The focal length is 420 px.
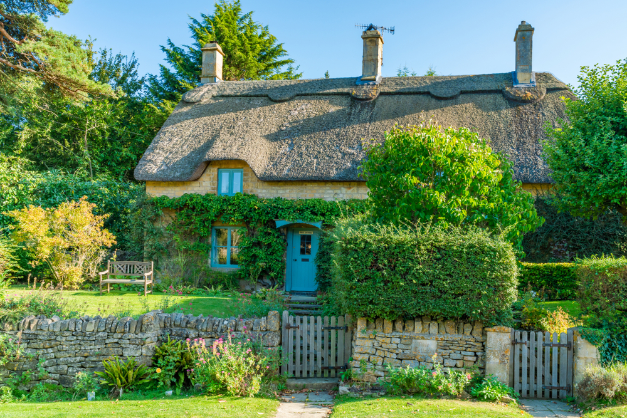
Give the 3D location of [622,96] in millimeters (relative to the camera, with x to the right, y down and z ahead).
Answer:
(5802, -2116, 7941)

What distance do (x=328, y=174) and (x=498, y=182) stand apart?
577 centimetres

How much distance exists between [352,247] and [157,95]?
1991 cm

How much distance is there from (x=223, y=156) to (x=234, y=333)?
709cm

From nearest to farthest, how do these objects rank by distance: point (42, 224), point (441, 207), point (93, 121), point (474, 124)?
1. point (441, 207)
2. point (42, 224)
3. point (474, 124)
4. point (93, 121)

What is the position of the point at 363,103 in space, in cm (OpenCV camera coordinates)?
(175, -367, 1469)

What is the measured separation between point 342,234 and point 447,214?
5.90 ft

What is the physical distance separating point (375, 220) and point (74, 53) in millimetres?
11464

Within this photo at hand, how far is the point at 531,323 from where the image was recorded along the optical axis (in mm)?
7129

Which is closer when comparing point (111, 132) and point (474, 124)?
point (474, 124)

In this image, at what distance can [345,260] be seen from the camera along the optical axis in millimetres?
6516

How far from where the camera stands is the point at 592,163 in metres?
7.90

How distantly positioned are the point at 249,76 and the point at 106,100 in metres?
7.46

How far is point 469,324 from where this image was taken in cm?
640

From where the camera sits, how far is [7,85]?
14156 millimetres

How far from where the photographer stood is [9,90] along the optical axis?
571 inches

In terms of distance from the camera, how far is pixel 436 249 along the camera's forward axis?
635 cm

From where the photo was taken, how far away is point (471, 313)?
20.2 ft

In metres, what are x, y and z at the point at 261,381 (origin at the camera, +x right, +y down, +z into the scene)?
(-0.82, 2.74, 6.71)

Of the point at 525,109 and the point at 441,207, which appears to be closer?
the point at 441,207

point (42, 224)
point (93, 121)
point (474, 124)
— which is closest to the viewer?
point (42, 224)

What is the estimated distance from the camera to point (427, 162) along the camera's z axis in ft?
23.9

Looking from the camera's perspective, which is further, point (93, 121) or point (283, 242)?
point (93, 121)
